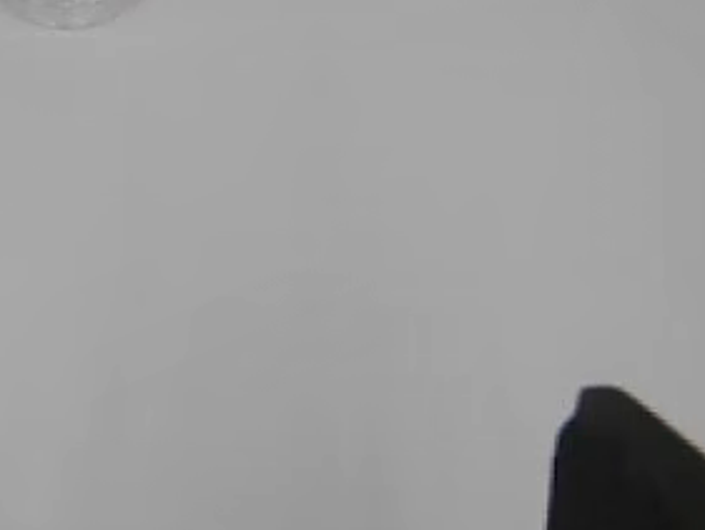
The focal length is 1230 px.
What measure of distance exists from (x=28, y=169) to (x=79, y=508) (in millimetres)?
128

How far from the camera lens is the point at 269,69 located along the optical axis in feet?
1.524

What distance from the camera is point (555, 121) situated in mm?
463

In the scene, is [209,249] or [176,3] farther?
[176,3]

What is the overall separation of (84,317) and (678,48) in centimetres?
25.5

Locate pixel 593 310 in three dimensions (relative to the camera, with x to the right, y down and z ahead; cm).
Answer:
(7.9, 1.4, 41.7)

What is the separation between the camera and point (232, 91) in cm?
45.6

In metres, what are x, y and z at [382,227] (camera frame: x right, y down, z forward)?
(0.010, -0.013, 0.427)

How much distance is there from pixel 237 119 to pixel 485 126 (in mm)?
92

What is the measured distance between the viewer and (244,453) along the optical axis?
1.228ft

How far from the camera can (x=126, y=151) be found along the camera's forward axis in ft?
1.426

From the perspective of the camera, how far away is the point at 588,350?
408mm

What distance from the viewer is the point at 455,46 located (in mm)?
480

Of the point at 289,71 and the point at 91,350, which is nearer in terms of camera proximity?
the point at 91,350

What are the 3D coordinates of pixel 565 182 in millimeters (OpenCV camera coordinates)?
(76, -30, 447)

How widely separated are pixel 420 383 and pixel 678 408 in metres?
0.080

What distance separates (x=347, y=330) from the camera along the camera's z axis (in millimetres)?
402

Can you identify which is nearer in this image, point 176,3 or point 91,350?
point 91,350

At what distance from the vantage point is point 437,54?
47.7 centimetres

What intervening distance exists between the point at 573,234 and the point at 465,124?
2.32 inches

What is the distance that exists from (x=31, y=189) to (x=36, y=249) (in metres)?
0.026
